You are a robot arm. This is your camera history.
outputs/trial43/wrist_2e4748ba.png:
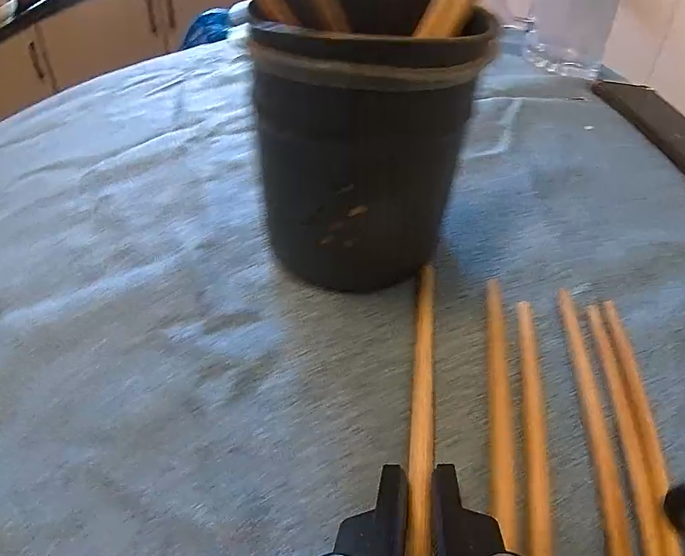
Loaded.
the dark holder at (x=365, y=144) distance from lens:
12.1 centimetres
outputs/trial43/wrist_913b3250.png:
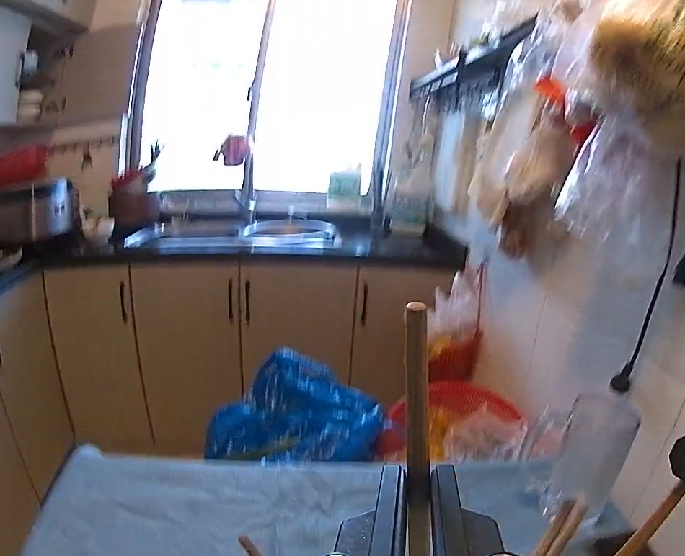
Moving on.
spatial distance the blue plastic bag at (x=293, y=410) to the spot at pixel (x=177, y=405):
79.2 centimetres
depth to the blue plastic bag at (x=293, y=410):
83.1 centimetres
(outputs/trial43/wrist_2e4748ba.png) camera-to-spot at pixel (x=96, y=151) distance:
26.8 centimetres
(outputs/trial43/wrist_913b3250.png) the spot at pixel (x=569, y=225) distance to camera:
60.5 centimetres
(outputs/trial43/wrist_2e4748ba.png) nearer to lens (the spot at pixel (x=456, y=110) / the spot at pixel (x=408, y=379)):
the spot at pixel (x=456, y=110)
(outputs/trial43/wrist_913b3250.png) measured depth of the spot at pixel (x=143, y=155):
181.5 centimetres
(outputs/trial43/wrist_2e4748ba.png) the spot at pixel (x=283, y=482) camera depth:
12.3 centimetres
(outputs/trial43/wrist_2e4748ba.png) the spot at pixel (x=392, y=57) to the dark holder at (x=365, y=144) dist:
2.8 centimetres
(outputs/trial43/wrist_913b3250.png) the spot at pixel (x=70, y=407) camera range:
140.5 centimetres
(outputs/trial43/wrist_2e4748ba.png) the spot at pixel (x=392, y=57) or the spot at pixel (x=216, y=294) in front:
the spot at pixel (x=392, y=57)
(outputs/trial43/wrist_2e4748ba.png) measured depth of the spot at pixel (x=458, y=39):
10.0 centimetres
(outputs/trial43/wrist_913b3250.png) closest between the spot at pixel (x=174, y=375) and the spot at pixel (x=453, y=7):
the spot at pixel (x=174, y=375)
